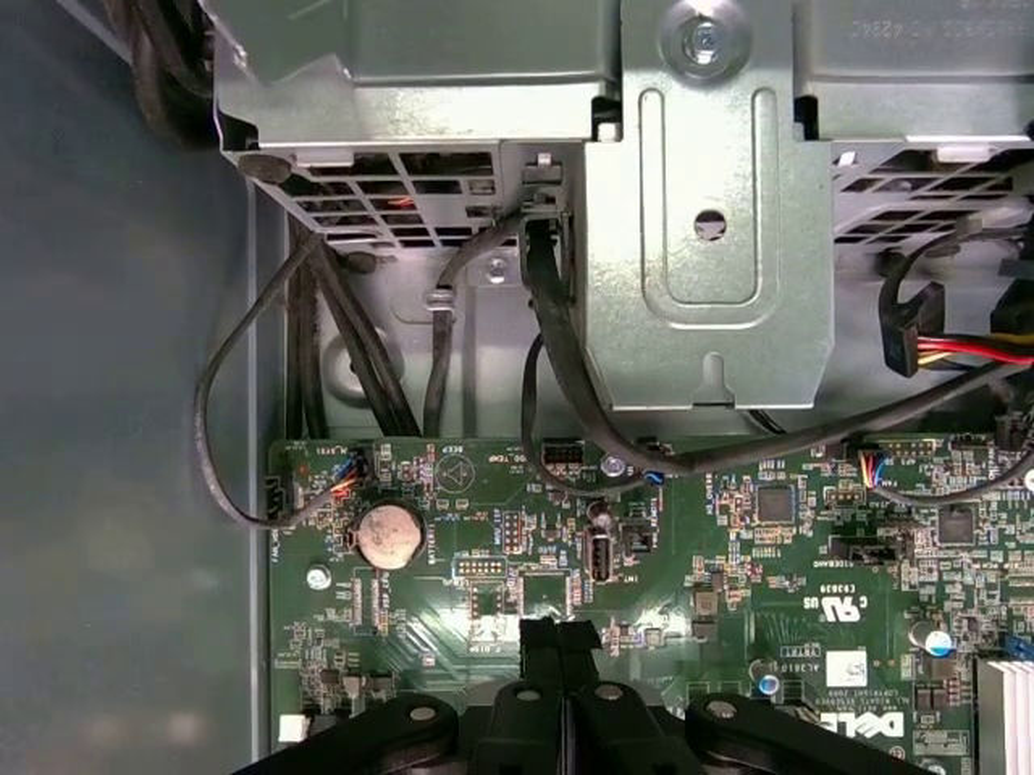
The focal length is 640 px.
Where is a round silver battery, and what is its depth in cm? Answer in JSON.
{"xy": [388, 533], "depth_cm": 19.8}
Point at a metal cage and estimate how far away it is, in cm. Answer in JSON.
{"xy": [710, 212], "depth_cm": 12.4}
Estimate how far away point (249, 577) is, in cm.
19.8
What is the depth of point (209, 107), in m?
0.148
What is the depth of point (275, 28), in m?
0.122
